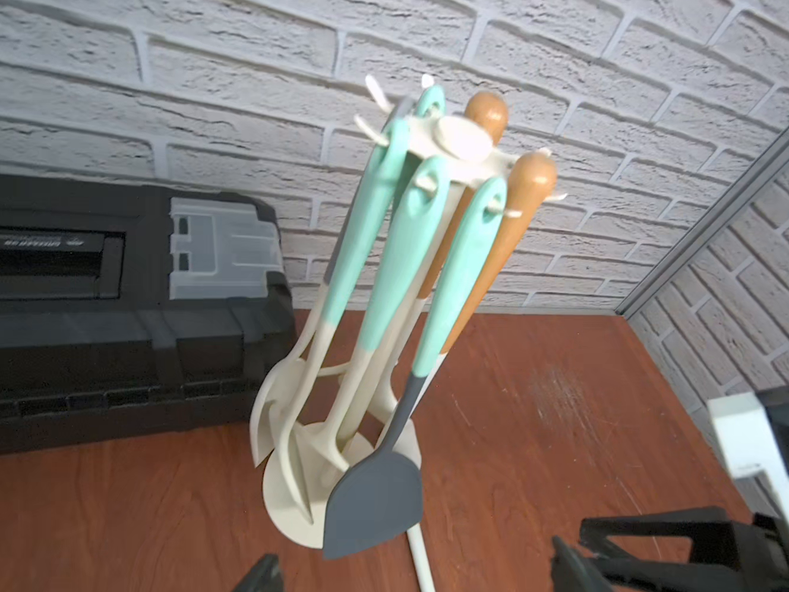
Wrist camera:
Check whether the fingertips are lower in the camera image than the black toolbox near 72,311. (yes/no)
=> Yes.
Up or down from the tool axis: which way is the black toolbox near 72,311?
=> For pointing at the black toolbox near 72,311, the required vertical shift in the end effector's frame is down.
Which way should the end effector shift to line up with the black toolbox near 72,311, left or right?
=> Left, no doubt.
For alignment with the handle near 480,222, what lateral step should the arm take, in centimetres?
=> Approximately 2.5 centimetres to the right.
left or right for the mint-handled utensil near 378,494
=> Left, that's it.
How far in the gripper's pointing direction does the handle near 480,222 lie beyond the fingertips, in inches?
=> About 4.3 inches along the axis.
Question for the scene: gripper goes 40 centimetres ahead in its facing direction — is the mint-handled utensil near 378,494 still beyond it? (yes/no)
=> No
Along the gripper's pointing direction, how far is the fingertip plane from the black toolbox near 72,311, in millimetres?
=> Around 226 millimetres to go.
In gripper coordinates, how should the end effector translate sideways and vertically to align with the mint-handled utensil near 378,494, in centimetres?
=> The gripper should go 3.7 centimetres to the left and 17.3 centimetres down.
